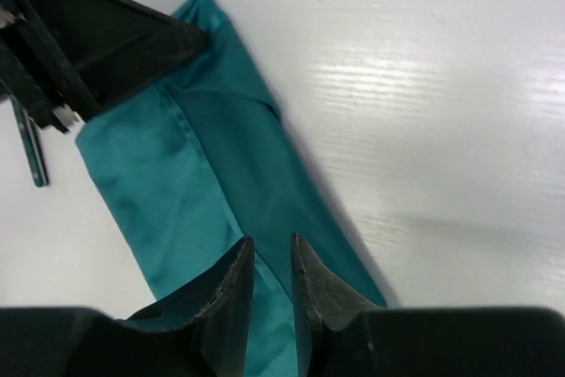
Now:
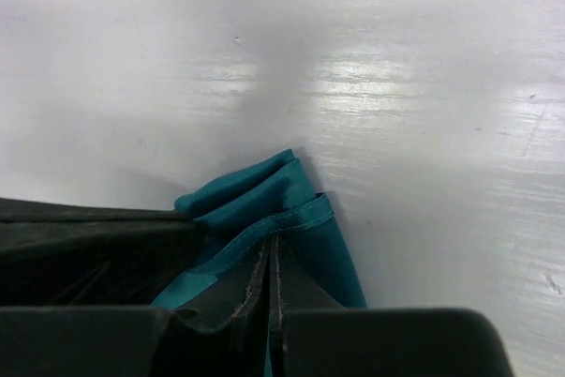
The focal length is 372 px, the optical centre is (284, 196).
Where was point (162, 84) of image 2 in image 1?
out of view
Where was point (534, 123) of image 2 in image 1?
out of view
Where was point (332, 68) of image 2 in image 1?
out of view
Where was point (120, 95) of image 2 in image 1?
out of view
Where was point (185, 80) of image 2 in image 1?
out of view
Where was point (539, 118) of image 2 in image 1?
out of view
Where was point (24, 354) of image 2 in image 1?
on the gripper
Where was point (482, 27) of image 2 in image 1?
out of view
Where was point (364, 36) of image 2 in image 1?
out of view
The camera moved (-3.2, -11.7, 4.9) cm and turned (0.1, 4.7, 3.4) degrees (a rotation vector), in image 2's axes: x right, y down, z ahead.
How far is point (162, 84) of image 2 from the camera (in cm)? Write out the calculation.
Match in image 1: out of view, so can't triangulate
Depth ≈ 16.1 cm
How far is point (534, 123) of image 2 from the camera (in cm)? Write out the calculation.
Match in image 1: out of view, so can't triangulate
Depth ≈ 11.1 cm
